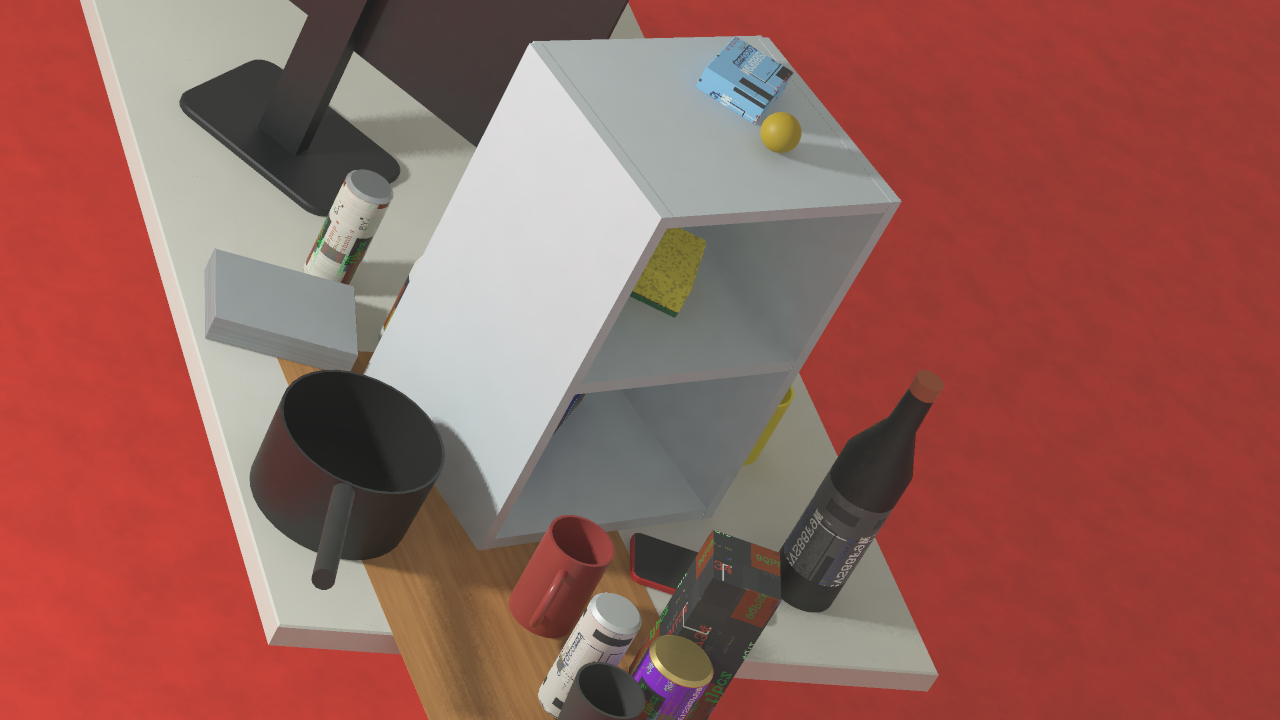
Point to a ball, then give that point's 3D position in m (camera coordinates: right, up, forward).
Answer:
(781,132), at (0.136, 0.219, 3.327)

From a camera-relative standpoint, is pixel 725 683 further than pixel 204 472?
No

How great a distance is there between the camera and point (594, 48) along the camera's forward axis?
3357mm

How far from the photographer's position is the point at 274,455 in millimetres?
3321

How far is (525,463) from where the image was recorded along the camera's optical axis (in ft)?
11.06

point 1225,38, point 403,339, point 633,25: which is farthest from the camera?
point 1225,38

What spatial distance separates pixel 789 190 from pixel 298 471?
1.773 ft

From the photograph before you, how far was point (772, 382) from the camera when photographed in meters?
3.53

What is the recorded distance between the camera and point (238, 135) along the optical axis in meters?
3.77

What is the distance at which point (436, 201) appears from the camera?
3.86 metres

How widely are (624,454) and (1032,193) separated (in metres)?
2.23

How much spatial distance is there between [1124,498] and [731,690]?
0.96 m

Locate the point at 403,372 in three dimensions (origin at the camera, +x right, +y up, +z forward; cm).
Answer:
(-24.0, -1.3, 351.2)

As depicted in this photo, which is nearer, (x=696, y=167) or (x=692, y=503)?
(x=696, y=167)

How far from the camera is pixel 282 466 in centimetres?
331.1

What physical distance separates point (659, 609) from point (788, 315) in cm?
32.4

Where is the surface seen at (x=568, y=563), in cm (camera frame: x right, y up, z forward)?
(-6.9, -19.6, 332.6)

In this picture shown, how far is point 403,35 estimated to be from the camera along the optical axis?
3.69 m
